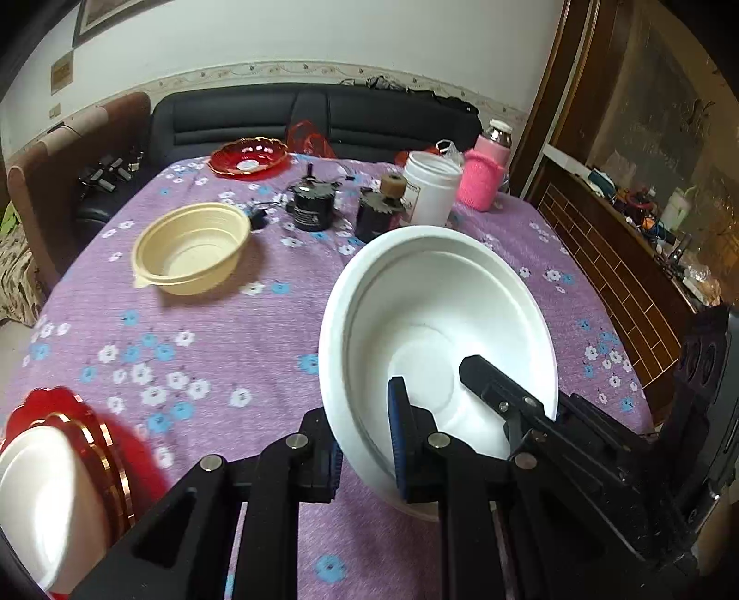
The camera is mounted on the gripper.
Prompt: Need depth of the spot at (x=292, y=76) from the camera.
Response: 108.7 cm

Prompt: please estimate depth for the spot at (x=542, y=132)
Response: 114.7 cm

Prompt: Estimate depth: the spot at (x=529, y=237).
Response: 48.8 cm

